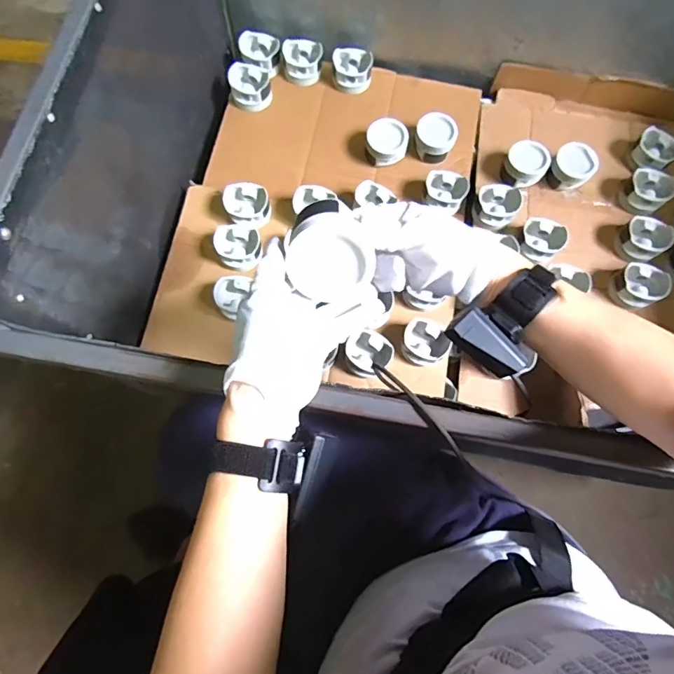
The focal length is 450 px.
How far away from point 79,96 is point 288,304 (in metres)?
0.385

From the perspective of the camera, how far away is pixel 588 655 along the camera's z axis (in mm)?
212

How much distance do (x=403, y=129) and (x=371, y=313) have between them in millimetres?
350

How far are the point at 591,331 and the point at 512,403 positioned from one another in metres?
0.415

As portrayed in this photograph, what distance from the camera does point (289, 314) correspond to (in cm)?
37.0

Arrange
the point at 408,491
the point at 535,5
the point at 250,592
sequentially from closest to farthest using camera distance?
the point at 250,592 → the point at 408,491 → the point at 535,5

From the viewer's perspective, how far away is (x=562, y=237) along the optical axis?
77.6 centimetres

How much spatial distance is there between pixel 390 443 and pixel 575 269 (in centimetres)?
50.1

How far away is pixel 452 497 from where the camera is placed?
442 mm

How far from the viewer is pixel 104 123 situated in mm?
573

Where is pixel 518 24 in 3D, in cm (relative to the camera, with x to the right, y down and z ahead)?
(32.5, -55.8, 79.9)

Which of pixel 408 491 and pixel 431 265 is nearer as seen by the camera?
pixel 431 265

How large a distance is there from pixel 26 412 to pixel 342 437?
0.976 metres

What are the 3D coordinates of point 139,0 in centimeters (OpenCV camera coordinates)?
(-25.9, -44.2, 58.6)

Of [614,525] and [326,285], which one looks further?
[614,525]

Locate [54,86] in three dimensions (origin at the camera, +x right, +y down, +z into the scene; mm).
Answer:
(-302, -268, 479)

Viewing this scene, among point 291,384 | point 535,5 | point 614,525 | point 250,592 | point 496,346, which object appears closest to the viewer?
point 250,592

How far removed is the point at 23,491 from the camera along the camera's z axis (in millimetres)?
1043

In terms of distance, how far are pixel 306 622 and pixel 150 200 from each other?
650 mm

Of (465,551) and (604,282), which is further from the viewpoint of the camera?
(604,282)

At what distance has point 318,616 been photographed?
419mm

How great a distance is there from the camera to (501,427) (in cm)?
39.7

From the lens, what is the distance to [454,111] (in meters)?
0.881
